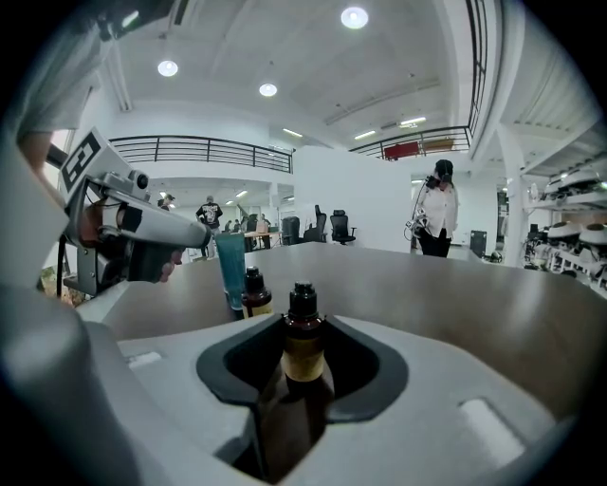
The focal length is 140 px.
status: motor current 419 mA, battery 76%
At what distance from the camera does the upright teal tube seen at <229, 266> appear? Answer in m. Format: JSON
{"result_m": 0.16}
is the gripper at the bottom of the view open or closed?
open, around a small bottle
Which is closer to where the photo was taken from, the surface at <249, 178> or the surface at <336, 283>? Format: JSON
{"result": "surface at <336, 283>"}
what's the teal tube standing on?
the dark brown table
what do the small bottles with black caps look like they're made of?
they look like dark brown glass or plastic with black plastic caps.
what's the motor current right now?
419 mA
